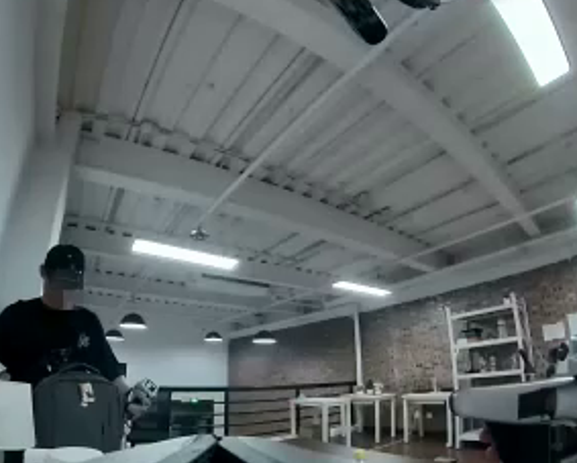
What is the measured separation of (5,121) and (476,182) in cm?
398.9

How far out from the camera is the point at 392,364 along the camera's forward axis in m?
5.191

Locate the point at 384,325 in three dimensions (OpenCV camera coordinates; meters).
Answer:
(1.790, 1.648, 5.519)

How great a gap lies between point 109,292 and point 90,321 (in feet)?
12.953

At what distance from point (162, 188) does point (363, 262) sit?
3.781 metres

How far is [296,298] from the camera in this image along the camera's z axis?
5217 millimetres

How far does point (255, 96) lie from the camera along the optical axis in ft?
7.139

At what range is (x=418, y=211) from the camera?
3.896 metres

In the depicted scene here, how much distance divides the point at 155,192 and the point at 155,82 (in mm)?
904

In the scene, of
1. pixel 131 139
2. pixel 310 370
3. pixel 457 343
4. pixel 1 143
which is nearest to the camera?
pixel 1 143

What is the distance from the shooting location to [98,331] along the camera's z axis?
3.750 feet

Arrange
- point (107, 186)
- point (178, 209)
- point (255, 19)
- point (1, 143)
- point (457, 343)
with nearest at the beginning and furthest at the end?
1. point (1, 143)
2. point (255, 19)
3. point (107, 186)
4. point (178, 209)
5. point (457, 343)

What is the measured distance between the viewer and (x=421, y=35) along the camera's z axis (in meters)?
1.792

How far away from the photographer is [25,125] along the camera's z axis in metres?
1.296

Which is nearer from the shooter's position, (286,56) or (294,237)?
(286,56)

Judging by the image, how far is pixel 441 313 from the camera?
498.9cm

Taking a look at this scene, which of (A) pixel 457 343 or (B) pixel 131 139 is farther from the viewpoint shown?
(A) pixel 457 343

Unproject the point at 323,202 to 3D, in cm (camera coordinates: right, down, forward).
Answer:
(38.6, -31.9, 354.7)

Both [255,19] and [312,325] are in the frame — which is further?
[312,325]

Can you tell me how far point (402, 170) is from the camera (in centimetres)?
312.3

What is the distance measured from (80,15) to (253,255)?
3837mm

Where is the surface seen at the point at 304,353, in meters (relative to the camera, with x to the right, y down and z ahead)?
(0.360, 2.214, 5.419)

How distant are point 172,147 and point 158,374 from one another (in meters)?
4.106
